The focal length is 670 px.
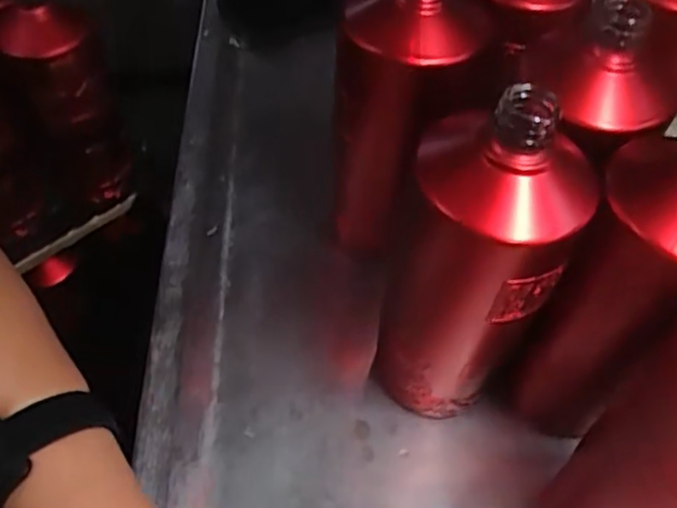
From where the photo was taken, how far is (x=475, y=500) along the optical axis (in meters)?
0.387

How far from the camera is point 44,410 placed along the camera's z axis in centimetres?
31.0

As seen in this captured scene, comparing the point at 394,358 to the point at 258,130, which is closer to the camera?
the point at 394,358

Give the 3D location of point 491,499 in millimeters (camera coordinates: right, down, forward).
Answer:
(89, 143, 389)

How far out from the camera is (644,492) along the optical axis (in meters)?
0.301

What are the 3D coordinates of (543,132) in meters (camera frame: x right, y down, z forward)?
(0.083, -0.049, 0.269)

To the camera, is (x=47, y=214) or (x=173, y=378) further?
(x=47, y=214)

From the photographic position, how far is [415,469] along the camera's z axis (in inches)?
15.63

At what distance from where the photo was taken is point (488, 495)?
0.390 m

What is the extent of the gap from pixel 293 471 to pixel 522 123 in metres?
0.237

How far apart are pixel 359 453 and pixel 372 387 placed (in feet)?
0.138

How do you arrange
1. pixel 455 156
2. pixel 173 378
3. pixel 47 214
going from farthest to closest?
pixel 47 214 > pixel 173 378 > pixel 455 156

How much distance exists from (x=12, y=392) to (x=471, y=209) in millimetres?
226

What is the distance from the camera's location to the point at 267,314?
0.459 m

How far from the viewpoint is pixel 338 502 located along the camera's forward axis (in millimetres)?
377

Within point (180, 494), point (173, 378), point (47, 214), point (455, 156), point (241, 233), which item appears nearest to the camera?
point (455, 156)

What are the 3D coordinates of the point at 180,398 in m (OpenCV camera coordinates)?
(-0.097, 0.089, 0.411)

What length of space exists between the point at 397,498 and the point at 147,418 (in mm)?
154

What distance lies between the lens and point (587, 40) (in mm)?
354

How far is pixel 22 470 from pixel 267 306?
197 mm

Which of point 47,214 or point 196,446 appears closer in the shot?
point 196,446

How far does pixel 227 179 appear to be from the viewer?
0.528 meters

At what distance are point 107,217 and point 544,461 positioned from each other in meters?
0.482
